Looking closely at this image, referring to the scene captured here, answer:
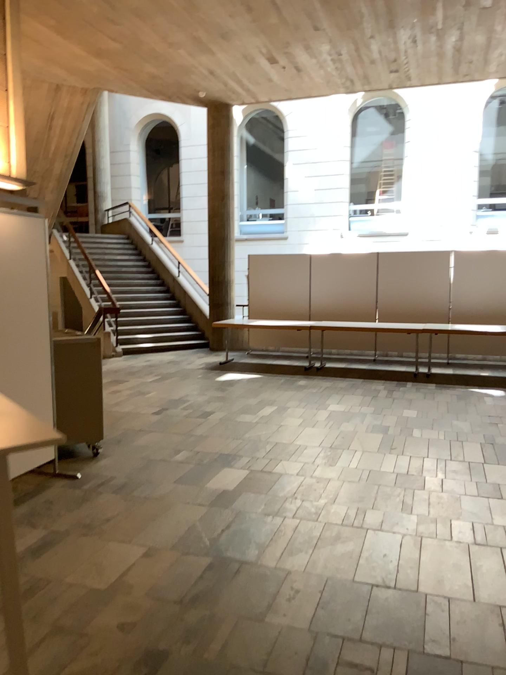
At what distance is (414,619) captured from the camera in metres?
2.46

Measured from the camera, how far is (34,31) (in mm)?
4105

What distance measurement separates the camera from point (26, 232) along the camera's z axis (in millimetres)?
3842

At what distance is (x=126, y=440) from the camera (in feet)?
16.1

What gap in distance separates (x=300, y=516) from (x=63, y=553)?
1.41 m

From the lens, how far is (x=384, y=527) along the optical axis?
11.0 ft

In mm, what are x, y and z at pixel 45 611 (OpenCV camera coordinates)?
(-934, 1270, 2533)

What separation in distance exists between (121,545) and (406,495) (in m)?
1.91

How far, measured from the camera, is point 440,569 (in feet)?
9.47

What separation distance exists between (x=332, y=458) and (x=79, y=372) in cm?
214

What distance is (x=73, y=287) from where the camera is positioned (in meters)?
4.36

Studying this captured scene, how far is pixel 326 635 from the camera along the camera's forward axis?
2357 mm

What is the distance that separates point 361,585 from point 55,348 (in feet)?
9.06

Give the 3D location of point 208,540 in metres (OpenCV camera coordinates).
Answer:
(-0.25, 1.20, 3.20)

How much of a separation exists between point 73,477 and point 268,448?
62.5 inches

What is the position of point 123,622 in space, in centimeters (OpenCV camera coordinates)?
(-56, 127, 244)

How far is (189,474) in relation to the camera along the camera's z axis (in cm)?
419
